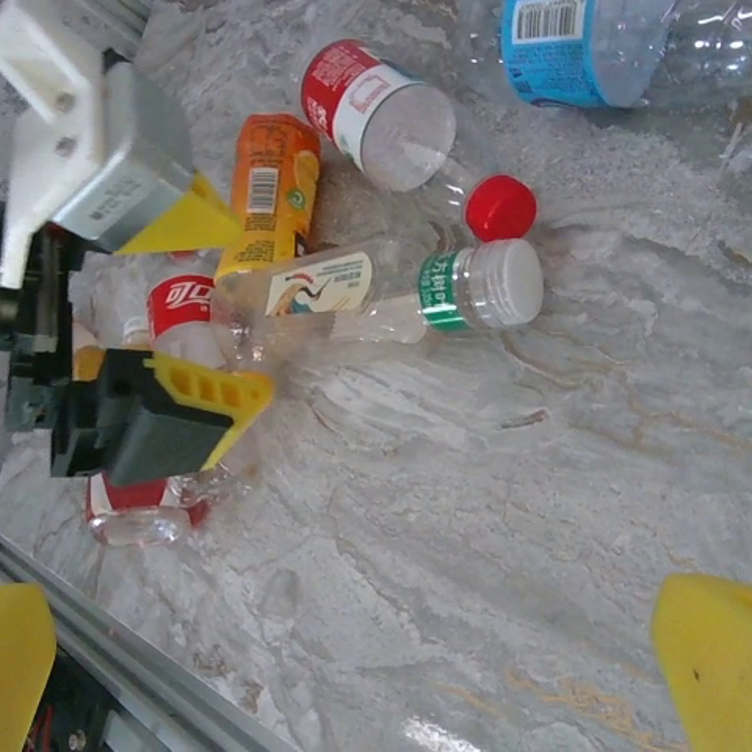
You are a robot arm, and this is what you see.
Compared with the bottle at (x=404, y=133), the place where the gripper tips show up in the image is lower.
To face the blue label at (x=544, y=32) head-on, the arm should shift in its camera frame up.
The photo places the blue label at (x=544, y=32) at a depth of 27.5cm.
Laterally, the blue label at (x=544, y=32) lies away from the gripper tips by 8.9cm to the right.
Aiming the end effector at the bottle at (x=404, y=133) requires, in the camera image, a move up.
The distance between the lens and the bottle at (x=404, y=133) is 34.6cm.
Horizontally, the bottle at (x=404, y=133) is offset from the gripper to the right.
